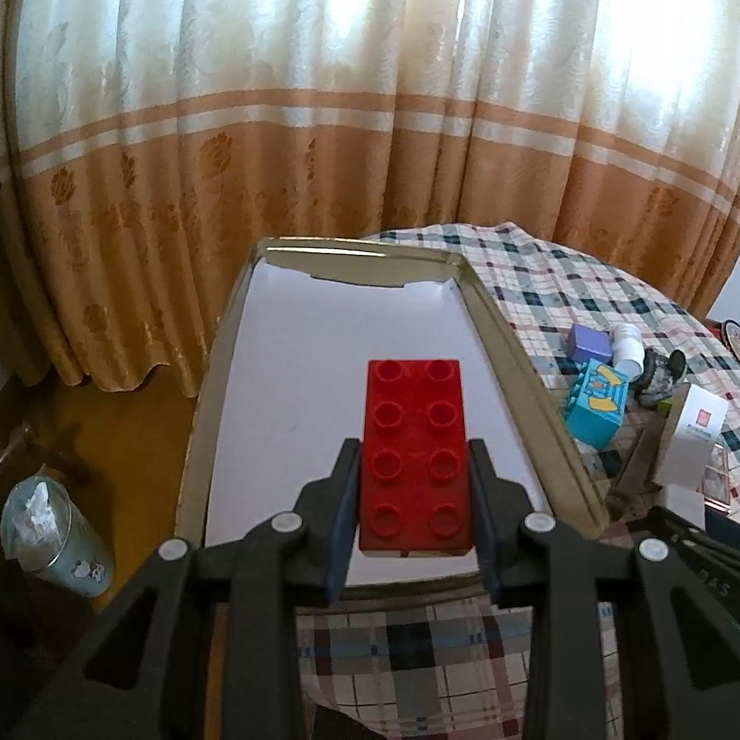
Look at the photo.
> Is the red studded brick at pixel 415,459 narrow enough to fit between the fingers when they open to 7 cm?
A) No
B) Yes
B) Yes
> Hey, the place where the red studded brick at pixel 415,459 is: how would the gold tray at pixel 508,357 have to move to get there, in the camera's left/right, up/down and forward/back?
A) right 6.9 cm, then down 2.7 cm, then back 16.9 cm
B) left 6.9 cm, then up 2.7 cm, then back 16.9 cm
C) right 6.9 cm, then up 2.7 cm, then back 16.9 cm
D) left 6.9 cm, then down 2.7 cm, then back 16.9 cm
D) left 6.9 cm, then down 2.7 cm, then back 16.9 cm
